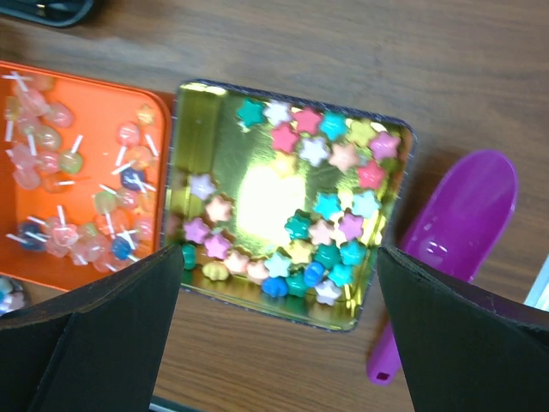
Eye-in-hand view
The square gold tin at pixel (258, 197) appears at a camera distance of 30.0 centimetres.
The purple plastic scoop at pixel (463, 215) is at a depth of 25.4 centimetres.
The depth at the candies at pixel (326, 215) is 28.4 centimetres.
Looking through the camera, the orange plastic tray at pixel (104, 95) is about 30.0 centimetres away.
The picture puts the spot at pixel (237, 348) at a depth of 35.7 centimetres.
